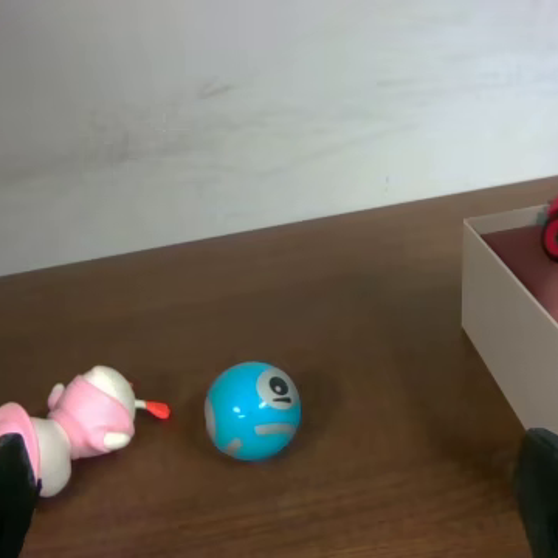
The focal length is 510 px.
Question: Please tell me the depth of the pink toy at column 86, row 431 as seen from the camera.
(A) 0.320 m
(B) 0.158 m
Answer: A

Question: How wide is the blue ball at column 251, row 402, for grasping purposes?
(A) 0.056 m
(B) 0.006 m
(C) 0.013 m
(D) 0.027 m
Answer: A

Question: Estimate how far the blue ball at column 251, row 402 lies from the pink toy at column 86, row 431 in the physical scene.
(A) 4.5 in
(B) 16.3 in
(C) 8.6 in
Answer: A

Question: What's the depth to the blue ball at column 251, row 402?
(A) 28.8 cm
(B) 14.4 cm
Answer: A

